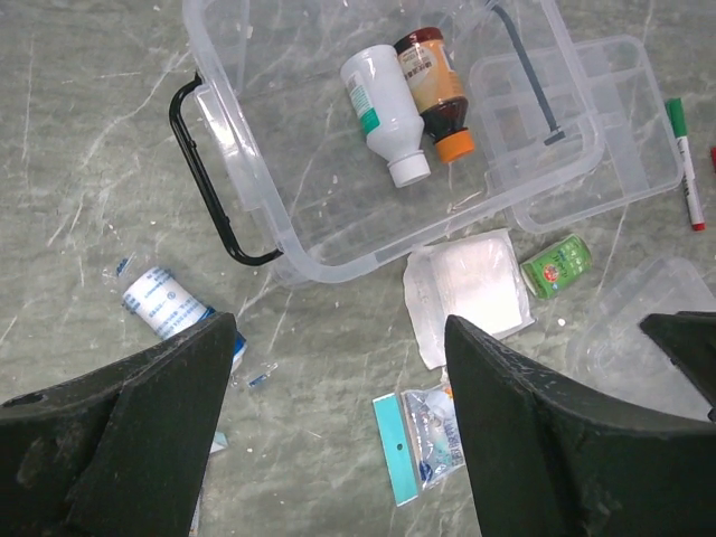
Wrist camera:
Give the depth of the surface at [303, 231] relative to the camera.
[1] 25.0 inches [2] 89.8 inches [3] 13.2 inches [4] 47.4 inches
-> 3
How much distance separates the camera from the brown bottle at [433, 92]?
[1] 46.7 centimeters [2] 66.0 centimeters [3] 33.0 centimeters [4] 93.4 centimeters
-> 3
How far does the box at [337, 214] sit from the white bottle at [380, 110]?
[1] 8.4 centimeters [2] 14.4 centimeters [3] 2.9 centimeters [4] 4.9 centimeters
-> 1
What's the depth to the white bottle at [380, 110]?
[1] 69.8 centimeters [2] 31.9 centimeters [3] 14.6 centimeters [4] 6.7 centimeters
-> 2
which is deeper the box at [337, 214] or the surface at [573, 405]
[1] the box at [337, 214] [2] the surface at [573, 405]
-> 1
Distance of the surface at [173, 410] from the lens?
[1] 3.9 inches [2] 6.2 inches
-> 1
